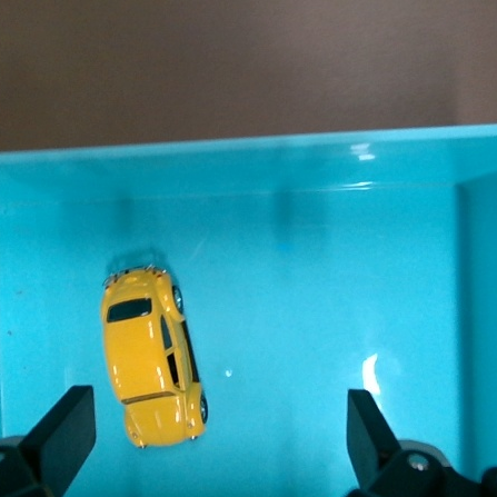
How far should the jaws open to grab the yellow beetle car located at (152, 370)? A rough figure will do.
approx. 5 centimeters
